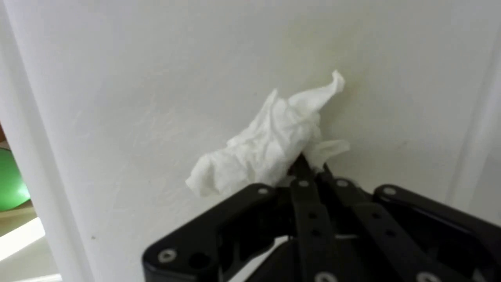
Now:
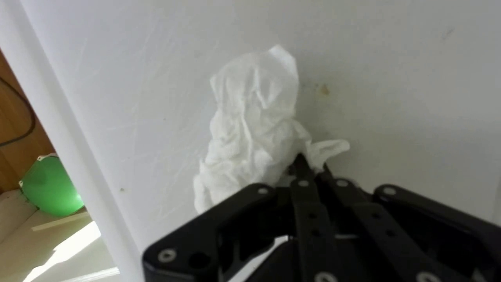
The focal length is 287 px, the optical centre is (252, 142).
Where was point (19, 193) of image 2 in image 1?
out of view
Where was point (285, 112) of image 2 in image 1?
moved
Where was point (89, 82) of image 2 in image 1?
[91, 142]
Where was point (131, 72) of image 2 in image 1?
[134, 138]
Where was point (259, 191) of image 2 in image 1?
on the gripper
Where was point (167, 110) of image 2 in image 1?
[163, 173]
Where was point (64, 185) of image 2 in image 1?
[6, 179]
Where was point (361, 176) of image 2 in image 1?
hidden
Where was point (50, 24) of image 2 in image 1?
[62, 89]
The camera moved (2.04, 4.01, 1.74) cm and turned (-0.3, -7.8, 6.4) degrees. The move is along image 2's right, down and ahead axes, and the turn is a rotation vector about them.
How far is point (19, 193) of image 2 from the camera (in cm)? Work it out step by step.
In image 1: out of view, so can't triangulate
Depth: about 134.0 cm
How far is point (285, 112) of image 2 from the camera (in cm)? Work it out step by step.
In image 1: it moved, so can't triangulate
Depth: about 14.9 cm
